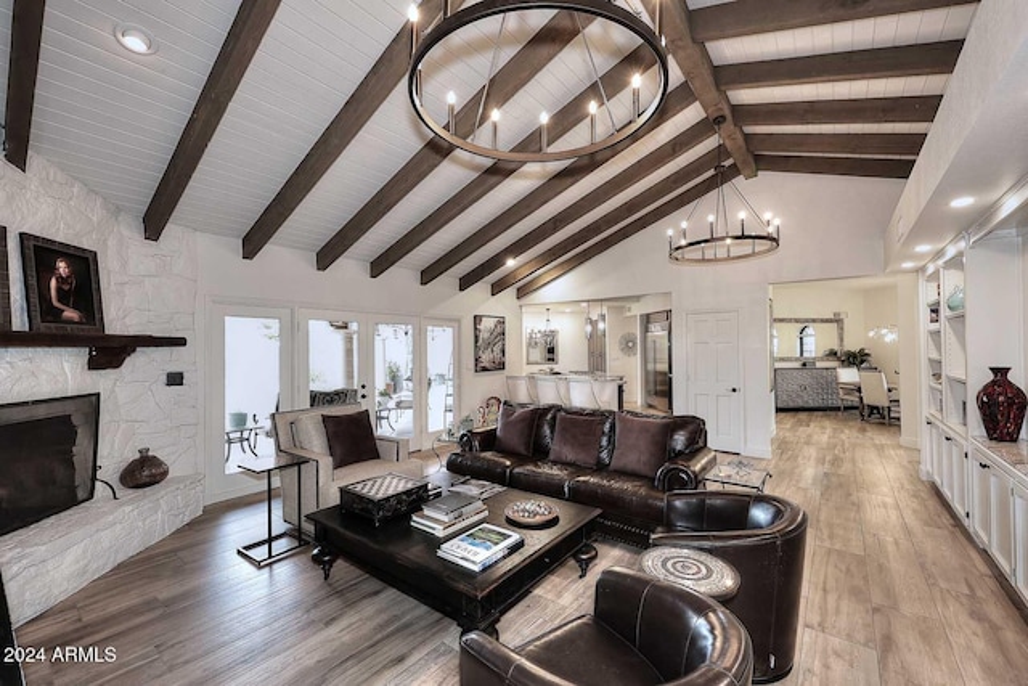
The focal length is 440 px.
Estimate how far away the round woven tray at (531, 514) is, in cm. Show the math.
Opposite edges: (504, 514), (559, 514)
Physical size ≈ 34.1 cm
Size in the image = 559 - 504 = 55 px
Distance from the camera = focal length · physical size / size in the image = 440 · 34.1 / 55 = 272.8 cm
